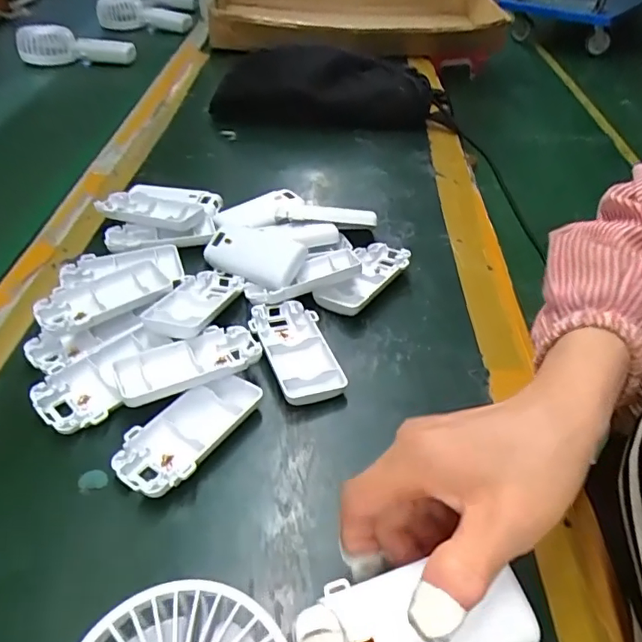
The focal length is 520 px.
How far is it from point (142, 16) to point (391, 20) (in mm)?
577

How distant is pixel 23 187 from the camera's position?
0.912 m

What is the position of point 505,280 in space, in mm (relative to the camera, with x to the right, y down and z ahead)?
(161, -36, 456)

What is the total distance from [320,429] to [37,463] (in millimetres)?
175

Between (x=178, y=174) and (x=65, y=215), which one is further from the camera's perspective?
(x=178, y=174)

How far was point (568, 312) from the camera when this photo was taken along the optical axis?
270 mm

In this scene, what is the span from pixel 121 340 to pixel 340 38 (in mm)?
745

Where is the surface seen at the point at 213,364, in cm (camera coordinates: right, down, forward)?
(-7.5, 3.0, 36.3)

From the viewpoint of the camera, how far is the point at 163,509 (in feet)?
0.980

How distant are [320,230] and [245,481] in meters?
0.237

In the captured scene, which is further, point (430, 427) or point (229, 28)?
point (229, 28)

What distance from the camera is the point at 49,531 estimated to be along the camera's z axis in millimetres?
286

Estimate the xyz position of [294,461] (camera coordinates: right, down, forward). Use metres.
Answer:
(-0.016, 0.086, 0.321)

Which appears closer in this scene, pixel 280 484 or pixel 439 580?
pixel 439 580

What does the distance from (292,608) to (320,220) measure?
0.315 m

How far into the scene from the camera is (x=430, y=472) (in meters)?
0.207

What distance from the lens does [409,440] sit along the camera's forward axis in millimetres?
220

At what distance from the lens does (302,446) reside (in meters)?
0.329

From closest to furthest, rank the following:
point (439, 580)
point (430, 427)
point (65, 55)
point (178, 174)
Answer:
1. point (439, 580)
2. point (430, 427)
3. point (178, 174)
4. point (65, 55)

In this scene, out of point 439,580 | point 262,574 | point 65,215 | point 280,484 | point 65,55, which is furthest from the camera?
point 65,55

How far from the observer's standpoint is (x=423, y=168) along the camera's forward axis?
0.620 metres

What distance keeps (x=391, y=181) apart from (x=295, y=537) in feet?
1.382

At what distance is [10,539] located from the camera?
28.3cm
